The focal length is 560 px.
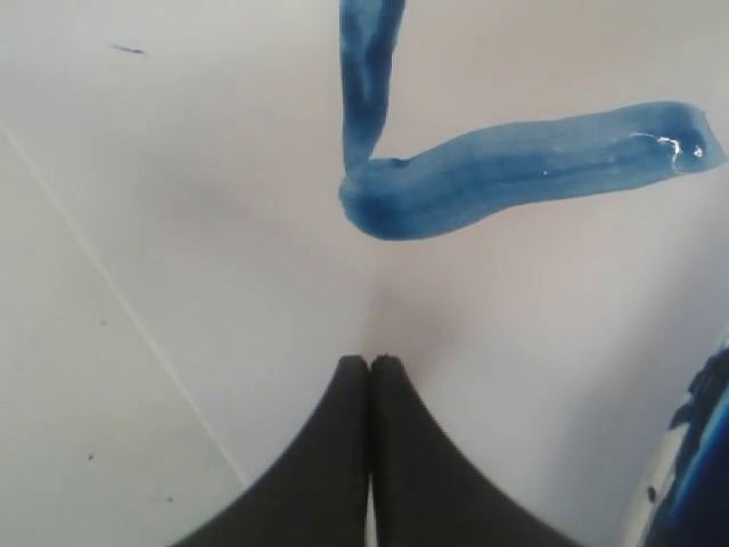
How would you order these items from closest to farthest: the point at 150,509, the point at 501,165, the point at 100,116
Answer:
1. the point at 150,509
2. the point at 100,116
3. the point at 501,165

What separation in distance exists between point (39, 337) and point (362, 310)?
0.068 metres

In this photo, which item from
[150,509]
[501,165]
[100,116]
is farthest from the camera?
[501,165]

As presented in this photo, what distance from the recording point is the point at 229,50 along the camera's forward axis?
0.474 ft

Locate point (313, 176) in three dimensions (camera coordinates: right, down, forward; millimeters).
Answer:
(-12, -18, 140)

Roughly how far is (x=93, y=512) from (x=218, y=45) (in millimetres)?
110

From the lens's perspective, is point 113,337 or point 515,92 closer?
point 113,337

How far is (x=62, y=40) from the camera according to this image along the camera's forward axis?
5.31 inches

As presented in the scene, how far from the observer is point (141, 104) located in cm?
13.5

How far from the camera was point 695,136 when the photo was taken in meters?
0.175

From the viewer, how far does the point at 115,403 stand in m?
0.115

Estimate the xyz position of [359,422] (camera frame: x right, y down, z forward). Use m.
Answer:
(0.000, 0.027, 0.088)

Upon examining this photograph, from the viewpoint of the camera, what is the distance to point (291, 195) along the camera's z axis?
137mm

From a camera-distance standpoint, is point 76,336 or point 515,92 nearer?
point 76,336

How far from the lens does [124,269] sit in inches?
4.84

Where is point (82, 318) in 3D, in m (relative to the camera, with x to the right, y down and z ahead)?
(-0.059, 0.015, 0.119)

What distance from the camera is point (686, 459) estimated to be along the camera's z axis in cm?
13.3

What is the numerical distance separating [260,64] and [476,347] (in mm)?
90

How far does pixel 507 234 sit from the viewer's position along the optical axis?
5.82 inches

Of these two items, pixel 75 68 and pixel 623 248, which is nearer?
pixel 75 68

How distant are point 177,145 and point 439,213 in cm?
6.7

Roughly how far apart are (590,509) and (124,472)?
3.96 inches
